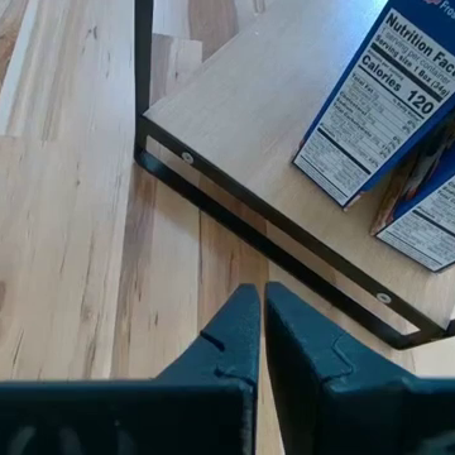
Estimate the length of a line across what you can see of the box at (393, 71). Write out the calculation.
Physical size: about 4.2 cm
Opposite edges: (364, 41), (439, 120)
Size in the image = sqrt((439 - 364)^2 + (120 - 41)^2) = 109 px
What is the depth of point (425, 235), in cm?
20.1
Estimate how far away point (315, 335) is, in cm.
7.3
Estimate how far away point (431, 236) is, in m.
0.199
